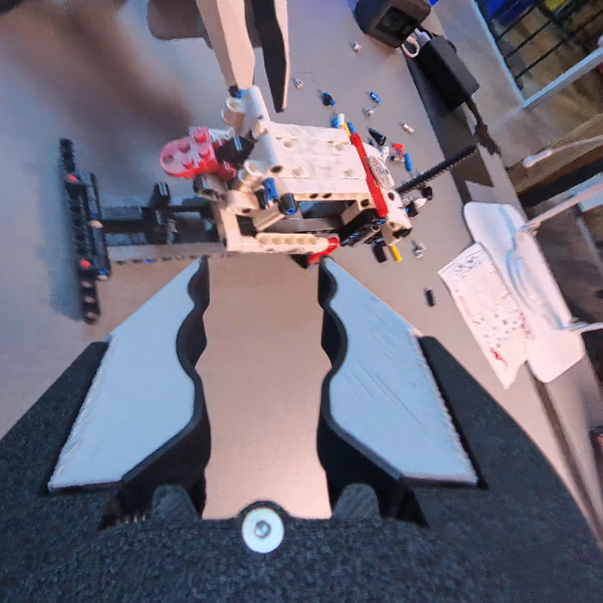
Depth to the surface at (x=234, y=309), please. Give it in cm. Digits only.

22

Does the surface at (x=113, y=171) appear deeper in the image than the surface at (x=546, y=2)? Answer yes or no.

no

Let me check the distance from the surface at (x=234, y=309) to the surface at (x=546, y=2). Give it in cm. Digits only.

541

